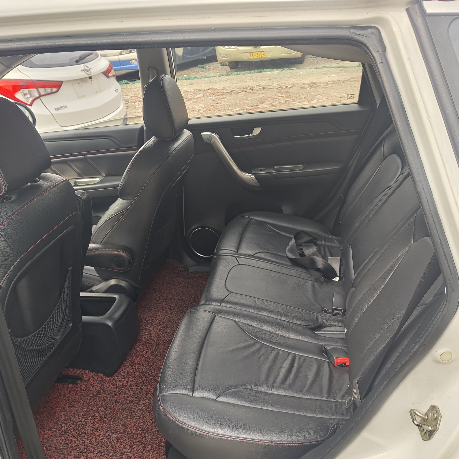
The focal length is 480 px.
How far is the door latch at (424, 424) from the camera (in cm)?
75.3
